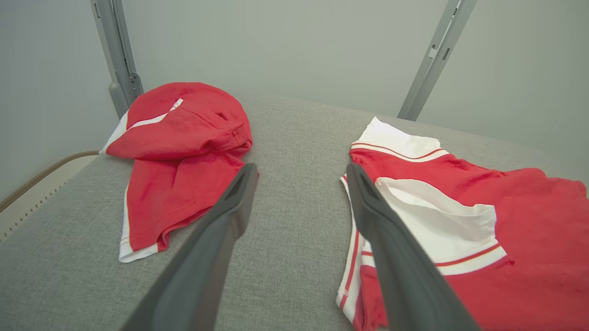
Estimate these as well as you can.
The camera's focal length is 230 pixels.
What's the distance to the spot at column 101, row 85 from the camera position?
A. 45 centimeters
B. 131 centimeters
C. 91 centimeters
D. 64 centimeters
D. 64 centimeters

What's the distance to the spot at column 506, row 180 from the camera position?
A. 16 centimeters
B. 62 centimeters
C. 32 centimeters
C. 32 centimeters

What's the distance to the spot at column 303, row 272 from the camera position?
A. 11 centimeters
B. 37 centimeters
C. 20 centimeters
C. 20 centimeters

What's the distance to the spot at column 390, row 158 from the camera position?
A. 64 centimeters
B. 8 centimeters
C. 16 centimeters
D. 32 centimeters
D. 32 centimeters

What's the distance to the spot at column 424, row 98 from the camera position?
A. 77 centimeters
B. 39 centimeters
A. 77 centimeters

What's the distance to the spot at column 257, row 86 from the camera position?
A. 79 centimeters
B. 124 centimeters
A. 79 centimeters

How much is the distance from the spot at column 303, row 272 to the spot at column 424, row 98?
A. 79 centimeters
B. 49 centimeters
A. 79 centimeters

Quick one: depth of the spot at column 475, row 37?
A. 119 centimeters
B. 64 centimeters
B. 64 centimeters

